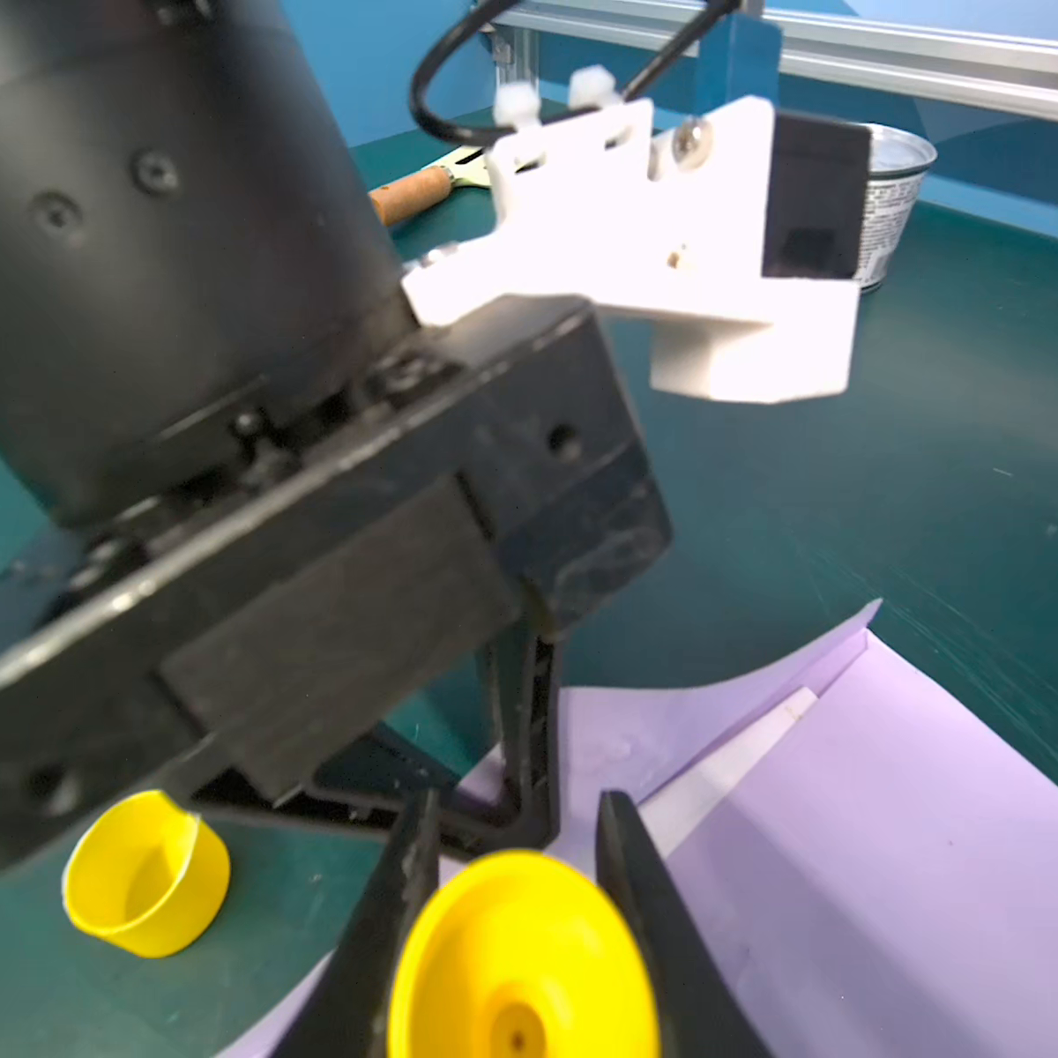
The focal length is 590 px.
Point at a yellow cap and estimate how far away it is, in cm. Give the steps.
Location: (519, 979)
Edge pixels: (402, 954), (639, 954)
Size in pixels = 639 − 402 = 237 px
Physical size ≈ 2.6 cm
Depth = focal length × physical size ÷ size in pixels = 590 × 2.6 ÷ 237 = 6.5 cm
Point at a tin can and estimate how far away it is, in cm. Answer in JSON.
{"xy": [901, 156], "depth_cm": 31.8}
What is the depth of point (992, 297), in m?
0.338
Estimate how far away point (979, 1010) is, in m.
0.128
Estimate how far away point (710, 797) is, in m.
0.159
